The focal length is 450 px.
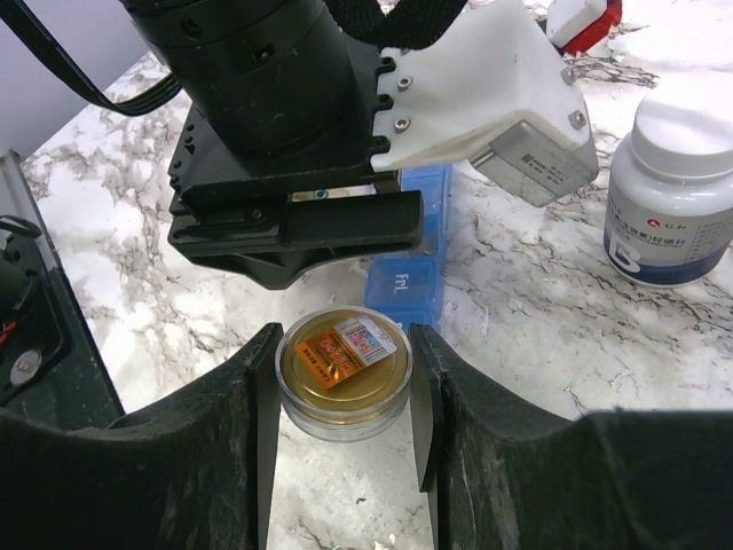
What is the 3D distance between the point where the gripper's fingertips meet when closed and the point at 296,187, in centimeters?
5.4

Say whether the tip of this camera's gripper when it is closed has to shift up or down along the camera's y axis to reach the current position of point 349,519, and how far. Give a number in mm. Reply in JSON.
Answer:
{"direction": "down", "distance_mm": 97}

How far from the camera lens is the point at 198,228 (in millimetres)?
177

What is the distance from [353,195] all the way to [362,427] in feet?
0.295

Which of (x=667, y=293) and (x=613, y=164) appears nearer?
(x=613, y=164)

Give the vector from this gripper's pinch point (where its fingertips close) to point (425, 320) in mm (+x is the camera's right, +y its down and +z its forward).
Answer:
(35, 3, 74)

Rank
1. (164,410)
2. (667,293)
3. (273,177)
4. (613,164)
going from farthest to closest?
(667,293), (613,164), (273,177), (164,410)

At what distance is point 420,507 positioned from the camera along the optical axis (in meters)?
0.205

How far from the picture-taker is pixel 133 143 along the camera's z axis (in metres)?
0.466

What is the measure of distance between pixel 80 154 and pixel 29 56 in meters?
0.151

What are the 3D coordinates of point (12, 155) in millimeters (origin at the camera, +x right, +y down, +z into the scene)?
(-453, -155, 566)

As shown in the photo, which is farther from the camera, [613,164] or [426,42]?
[613,164]

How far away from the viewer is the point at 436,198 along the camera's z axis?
0.258 m

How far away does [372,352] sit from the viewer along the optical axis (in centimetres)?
12.6

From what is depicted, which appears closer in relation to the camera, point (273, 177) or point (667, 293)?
point (273, 177)

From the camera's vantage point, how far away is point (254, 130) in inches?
5.84

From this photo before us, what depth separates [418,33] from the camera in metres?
0.111

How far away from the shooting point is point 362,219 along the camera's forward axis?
166mm

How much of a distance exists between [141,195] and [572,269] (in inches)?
14.59

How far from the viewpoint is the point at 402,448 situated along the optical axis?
0.221 metres

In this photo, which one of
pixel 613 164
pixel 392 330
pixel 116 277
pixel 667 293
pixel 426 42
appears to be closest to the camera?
pixel 426 42

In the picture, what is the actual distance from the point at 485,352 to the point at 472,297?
32mm

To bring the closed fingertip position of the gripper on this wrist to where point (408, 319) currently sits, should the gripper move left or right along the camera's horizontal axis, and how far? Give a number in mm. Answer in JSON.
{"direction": "right", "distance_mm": 27}

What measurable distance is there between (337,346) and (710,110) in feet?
0.483

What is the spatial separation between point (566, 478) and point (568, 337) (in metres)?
0.189

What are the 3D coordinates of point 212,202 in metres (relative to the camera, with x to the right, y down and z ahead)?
(-0.059, -0.028, 0.171)

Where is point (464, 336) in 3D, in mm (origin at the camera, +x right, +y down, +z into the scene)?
(50, 31, 237)
